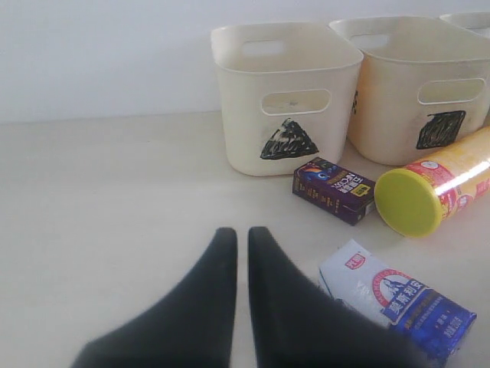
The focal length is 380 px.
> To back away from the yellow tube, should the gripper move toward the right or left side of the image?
Left.
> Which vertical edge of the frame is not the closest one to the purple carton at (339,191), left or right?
Left.
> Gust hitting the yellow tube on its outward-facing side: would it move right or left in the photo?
Left.
